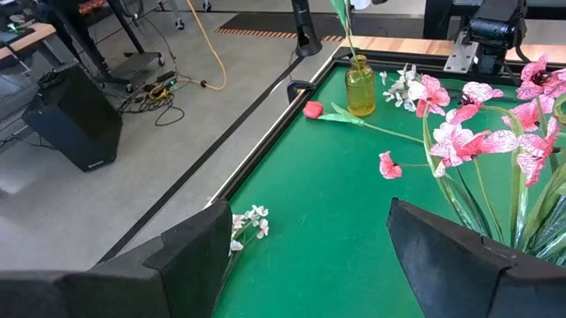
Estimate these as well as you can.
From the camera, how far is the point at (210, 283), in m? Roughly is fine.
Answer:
0.09
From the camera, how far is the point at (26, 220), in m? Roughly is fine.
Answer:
2.01
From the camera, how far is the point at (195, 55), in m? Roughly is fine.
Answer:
3.17
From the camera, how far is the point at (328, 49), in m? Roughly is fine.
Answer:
2.59
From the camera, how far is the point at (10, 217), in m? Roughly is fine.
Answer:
2.06
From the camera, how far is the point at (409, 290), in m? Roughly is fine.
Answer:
0.40
